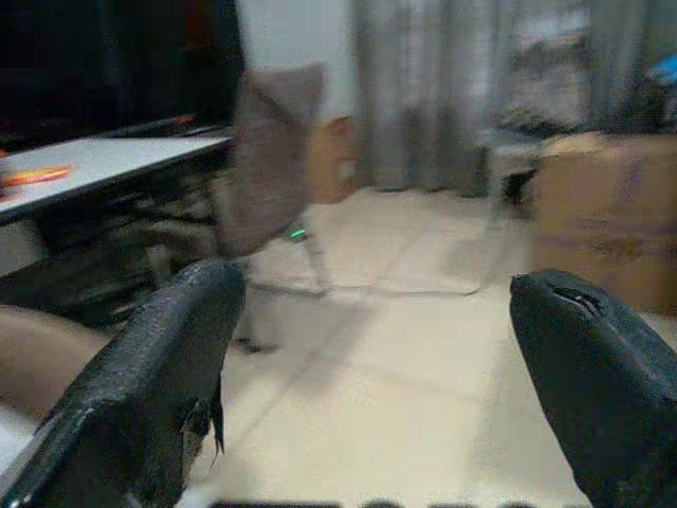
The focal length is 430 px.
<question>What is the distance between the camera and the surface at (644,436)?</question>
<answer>about 6.2 cm</answer>
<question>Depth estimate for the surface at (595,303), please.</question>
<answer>about 7.5 cm</answer>
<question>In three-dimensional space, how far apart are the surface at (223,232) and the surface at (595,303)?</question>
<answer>about 109.1 cm</answer>
